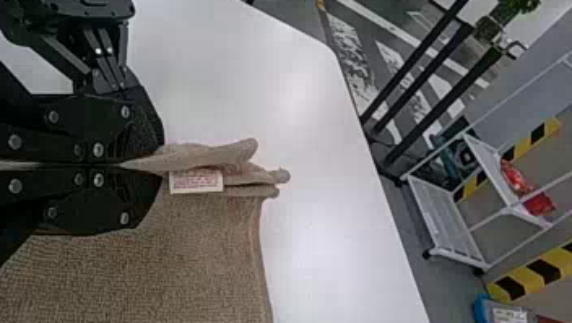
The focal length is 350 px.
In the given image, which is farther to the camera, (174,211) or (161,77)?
(161,77)

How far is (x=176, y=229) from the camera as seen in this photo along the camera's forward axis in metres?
0.28

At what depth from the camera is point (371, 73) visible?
3.42 metres

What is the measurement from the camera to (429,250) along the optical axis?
1825 millimetres

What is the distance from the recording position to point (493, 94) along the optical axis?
227.5 centimetres

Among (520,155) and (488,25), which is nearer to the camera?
(520,155)

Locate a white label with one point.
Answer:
(195, 182)

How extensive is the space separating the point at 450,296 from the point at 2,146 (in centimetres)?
198.0

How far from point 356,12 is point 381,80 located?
184.8 centimetres

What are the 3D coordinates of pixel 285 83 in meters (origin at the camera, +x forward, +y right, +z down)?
(0.561, -0.002, -0.124)

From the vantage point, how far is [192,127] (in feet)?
1.27

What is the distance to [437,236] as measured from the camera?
6.183 ft

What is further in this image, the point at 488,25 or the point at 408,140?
the point at 488,25

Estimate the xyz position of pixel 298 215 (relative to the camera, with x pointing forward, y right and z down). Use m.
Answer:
(0.375, 0.013, 0.057)

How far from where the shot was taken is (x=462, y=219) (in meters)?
2.13

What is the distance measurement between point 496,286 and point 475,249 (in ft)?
0.69

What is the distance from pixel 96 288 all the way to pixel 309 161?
285 millimetres

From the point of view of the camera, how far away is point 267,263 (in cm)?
31.3
